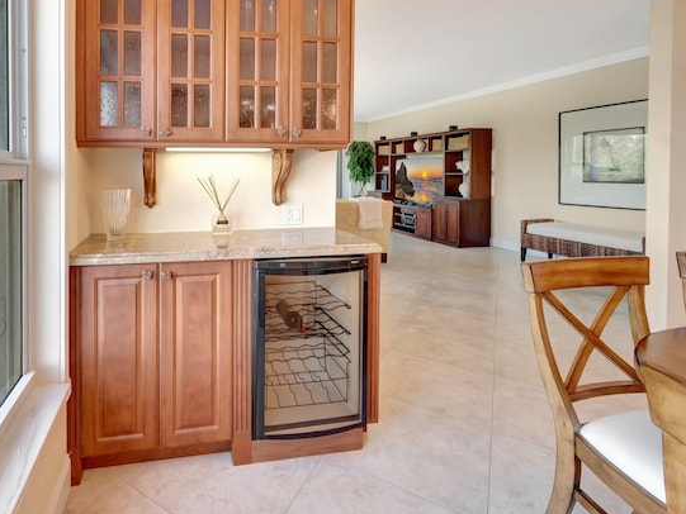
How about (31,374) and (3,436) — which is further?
(31,374)

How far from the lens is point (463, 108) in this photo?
9512mm

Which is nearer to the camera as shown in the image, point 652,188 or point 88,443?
point 88,443

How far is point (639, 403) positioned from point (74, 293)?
110 inches

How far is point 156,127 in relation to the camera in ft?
7.24

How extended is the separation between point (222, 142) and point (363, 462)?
1499mm

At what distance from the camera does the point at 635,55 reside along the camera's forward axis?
246 inches

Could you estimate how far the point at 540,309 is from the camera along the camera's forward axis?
161 cm

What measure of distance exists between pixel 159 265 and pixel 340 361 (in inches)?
35.3

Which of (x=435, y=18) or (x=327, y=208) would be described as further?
(x=435, y=18)

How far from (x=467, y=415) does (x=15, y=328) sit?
2.04 meters

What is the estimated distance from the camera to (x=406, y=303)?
5117mm

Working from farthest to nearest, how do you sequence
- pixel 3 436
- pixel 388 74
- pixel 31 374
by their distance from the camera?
pixel 388 74 → pixel 31 374 → pixel 3 436

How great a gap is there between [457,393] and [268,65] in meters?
1.98

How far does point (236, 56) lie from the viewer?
90.0 inches

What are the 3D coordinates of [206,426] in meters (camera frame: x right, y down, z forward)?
(-0.56, 0.70, 2.17)

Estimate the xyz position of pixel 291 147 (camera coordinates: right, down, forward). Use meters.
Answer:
(-0.24, -0.51, 2.47)

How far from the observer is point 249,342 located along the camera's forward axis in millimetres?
2156

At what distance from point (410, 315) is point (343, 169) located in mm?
10204

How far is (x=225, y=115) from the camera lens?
7.53 feet

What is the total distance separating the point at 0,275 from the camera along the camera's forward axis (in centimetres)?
155

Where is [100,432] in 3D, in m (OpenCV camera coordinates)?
(-0.95, 0.69, 2.05)

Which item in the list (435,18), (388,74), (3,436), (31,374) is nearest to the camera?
(3,436)
